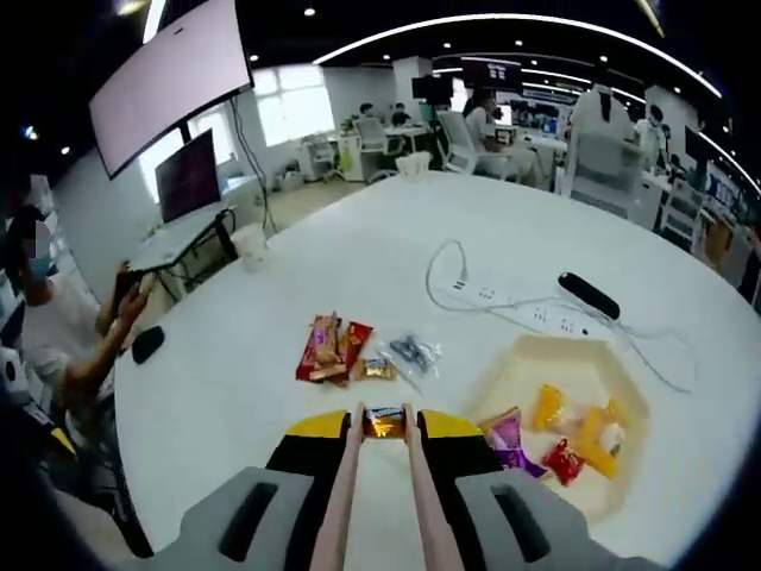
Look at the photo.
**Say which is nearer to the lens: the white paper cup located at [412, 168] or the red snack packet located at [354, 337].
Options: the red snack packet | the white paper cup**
the red snack packet

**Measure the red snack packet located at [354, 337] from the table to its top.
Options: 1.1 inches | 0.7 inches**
0.7 inches

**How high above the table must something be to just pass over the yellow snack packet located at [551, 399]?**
0.8 inches

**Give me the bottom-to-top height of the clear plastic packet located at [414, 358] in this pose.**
0.6 inches

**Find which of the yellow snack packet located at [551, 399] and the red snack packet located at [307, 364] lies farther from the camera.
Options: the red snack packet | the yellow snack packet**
the red snack packet

